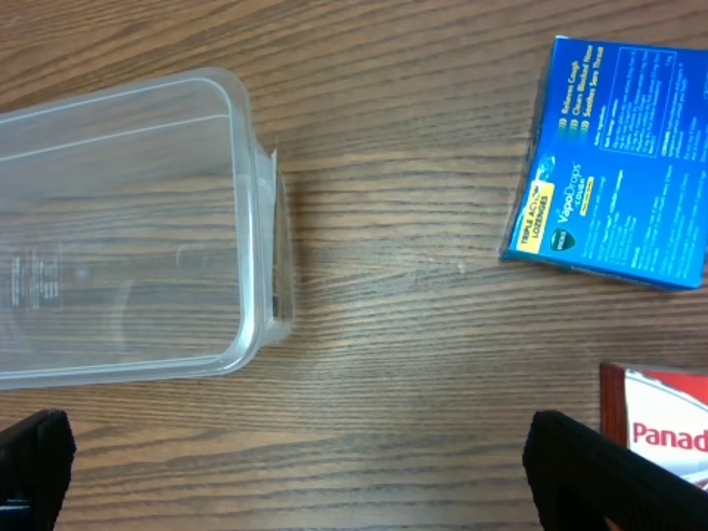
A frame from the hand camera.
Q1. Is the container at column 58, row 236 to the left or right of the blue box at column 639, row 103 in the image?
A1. left

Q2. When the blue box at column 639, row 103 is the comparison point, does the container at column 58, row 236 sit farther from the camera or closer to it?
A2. farther

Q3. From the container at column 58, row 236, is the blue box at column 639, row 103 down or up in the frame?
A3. up

